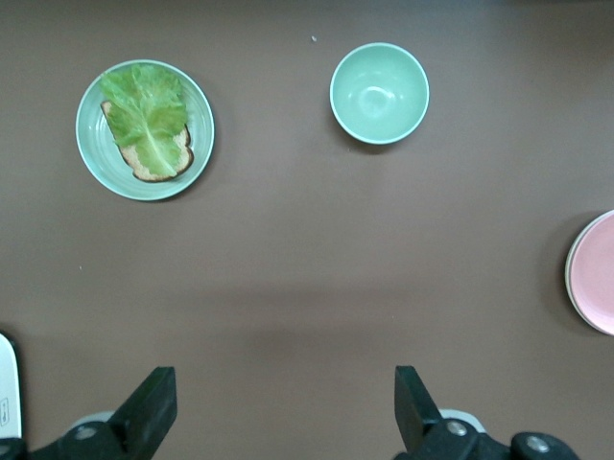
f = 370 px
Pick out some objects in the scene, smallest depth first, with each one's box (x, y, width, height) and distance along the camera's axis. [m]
1. green lettuce leaf: [101, 64, 86, 112], 0.522 m
2. green bowl: [330, 43, 100, 102], 0.542 m
3. bread slice: [101, 101, 93, 81], 0.543 m
4. green plate: [76, 59, 138, 141], 0.546 m
5. pink plate: [566, 211, 48, 124], 0.554 m

